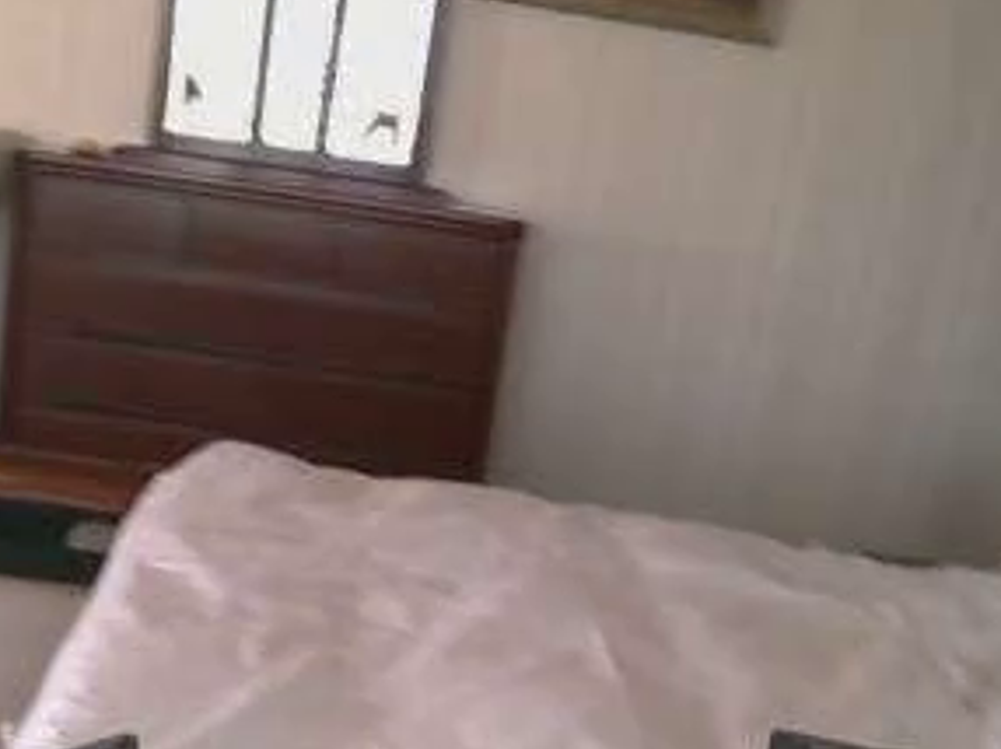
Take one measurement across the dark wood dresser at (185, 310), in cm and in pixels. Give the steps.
True size: about 112.0 cm
Edge pixels: (9, 297), (501, 335)
Size in the image = sqrt((501 - 9)^2 + (335 - 297)^2) = 493 px
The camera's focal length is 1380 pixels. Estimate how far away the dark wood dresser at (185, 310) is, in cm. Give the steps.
Depth = focal length * true size / size in the image = 1380 * 112.0 / 493 = 313.5 cm
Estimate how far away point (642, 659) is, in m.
1.234
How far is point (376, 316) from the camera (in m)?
3.148
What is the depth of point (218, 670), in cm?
106.3
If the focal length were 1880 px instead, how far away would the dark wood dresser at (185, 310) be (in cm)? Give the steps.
Depth = focal length * true size / size in the image = 1880 * 112.0 / 493 = 427.1 cm
